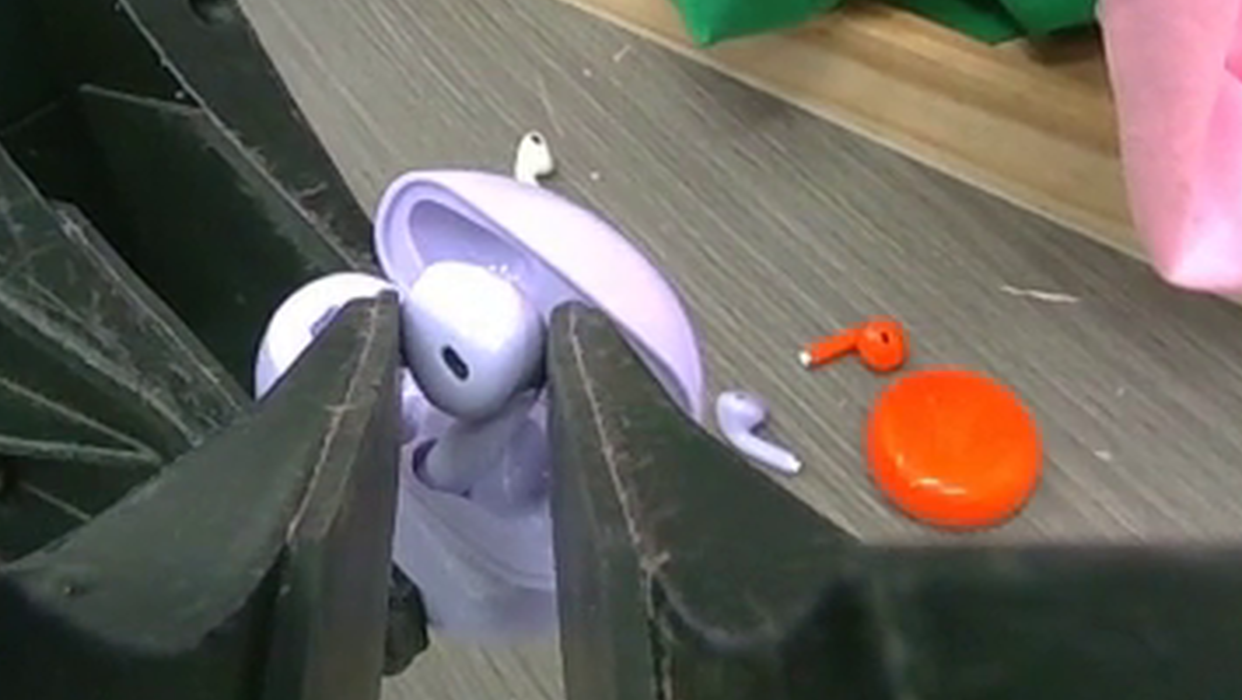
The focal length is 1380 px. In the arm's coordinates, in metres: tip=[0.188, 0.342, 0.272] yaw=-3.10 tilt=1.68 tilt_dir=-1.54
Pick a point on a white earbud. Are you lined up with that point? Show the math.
White earbud: pixel (467, 320)
Spot straight below the gripper: (472, 334)
Offset right in the picture ~ 0.000 m
Offset up in the picture ~ 0.001 m
Picture right, in the arm's axes = (cos(yaw), sin(yaw)) = (cos(-3.10), sin(-3.10)) = (-0.999, -0.042)
Picture up, in the arm's axes = (-sin(yaw), cos(yaw)) = (0.042, -0.999)
Move = offset right * picture right + offset up * picture up = 0.000 * (-0.999, -0.042) + 0.001 * (0.042, -0.999) = (0.000, -0.001) m
New position = tip + move = (0.188, 0.342) + (0.000, -0.001) = (0.188, 0.341) m
Distance to move = sqrt(0.000**2 + (-0.001)**2) = 0.001 m
Lined up (within 0.02 m)? 0.001 < 0.02, so yes
